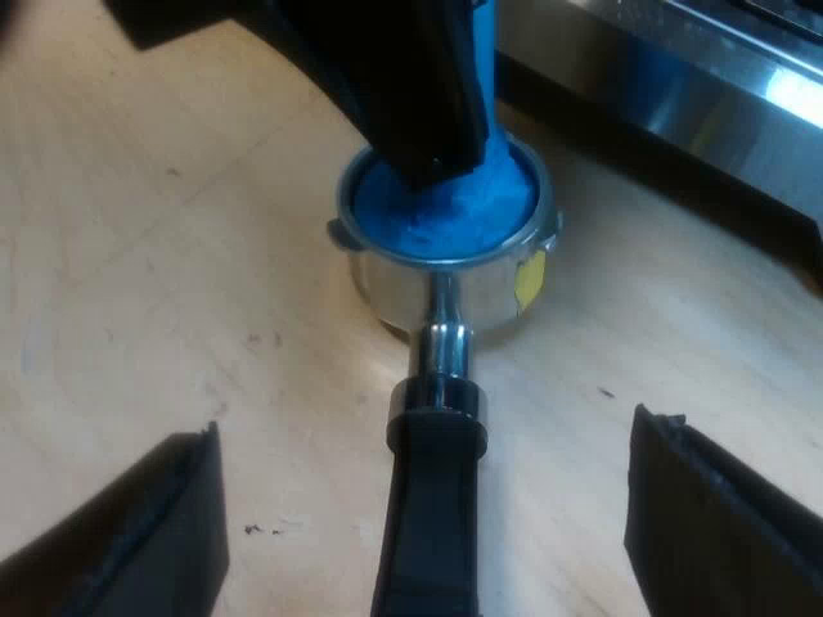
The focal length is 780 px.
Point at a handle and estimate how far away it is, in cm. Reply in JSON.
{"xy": [427, 577], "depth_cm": 17.7}
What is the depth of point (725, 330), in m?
0.245
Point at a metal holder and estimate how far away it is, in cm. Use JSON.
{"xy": [441, 301], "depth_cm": 21.3}
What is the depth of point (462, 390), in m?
0.204
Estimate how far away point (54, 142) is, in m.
0.279
